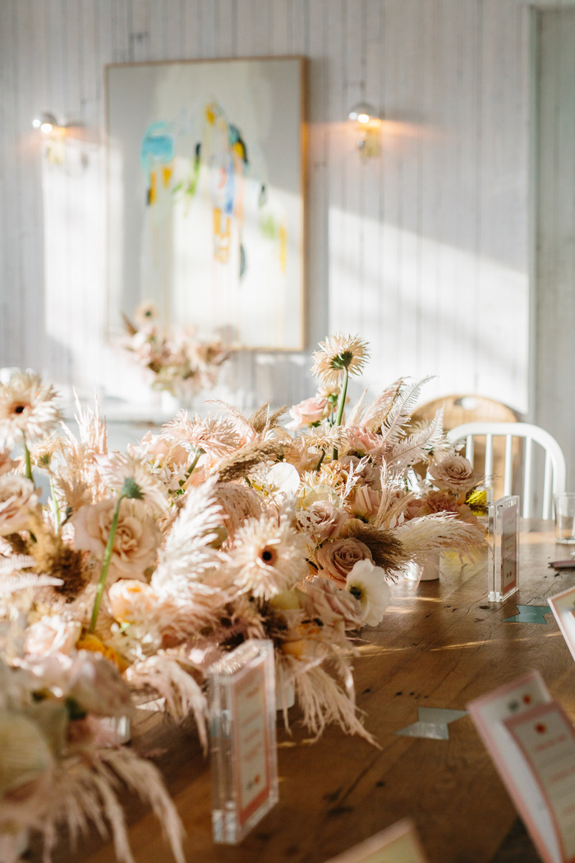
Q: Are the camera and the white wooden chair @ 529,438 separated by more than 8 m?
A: no
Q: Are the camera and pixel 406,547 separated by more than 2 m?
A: yes
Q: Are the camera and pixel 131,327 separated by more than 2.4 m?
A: yes
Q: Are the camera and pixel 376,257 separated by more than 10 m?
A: no
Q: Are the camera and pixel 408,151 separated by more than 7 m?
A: no
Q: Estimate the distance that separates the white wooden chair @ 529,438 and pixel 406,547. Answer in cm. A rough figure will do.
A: My estimate is 188 cm.
